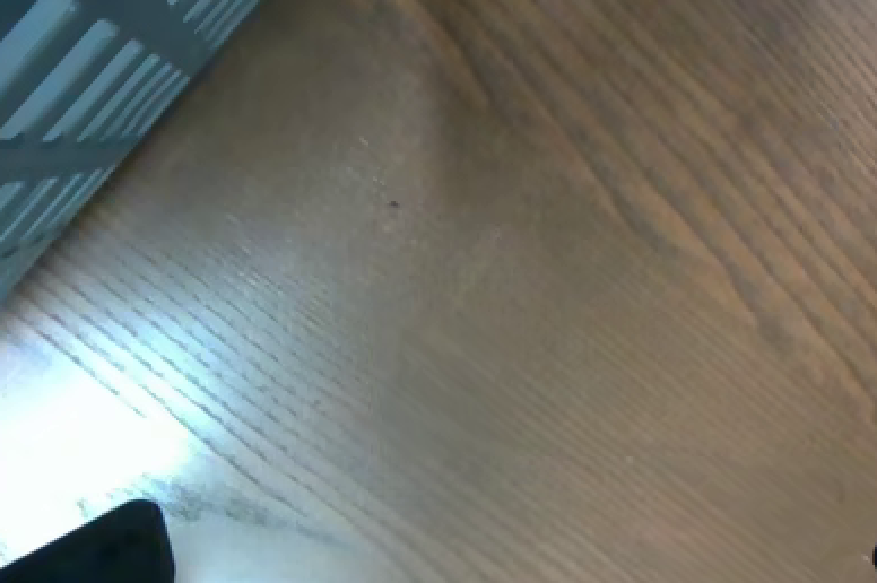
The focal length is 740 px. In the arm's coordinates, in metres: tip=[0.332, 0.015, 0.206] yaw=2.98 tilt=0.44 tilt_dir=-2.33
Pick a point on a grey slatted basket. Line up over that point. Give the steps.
Grey slatted basket: at (19, 5)
Where the gripper would land: (382, 317)
Offset right in the image ~ -0.068 m
Offset up in the image ~ 0.074 m
Image right, in the arm's axes = (cos(yaw), sin(yaw)) = (cos(2.98), sin(2.98)) = (-0.987, 0.161)
Image up, in the arm's axes = (-sin(yaw), cos(yaw)) = (-0.161, -0.987)
Move = offset right * image right + offset up * image up = -0.068 * (-0.987, 0.161) + 0.074 * (-0.161, -0.987) = (0.055, -0.084) m
Goal = tip + move = (0.332, 0.015) + (0.055, -0.084) = (0.387, -0.069) m
Length of the move = sqrt(0.055**2 + (-0.084)**2) = 0.100 m
Already lined up (within 0.02 m)? 0.100 >= 0.02, so no
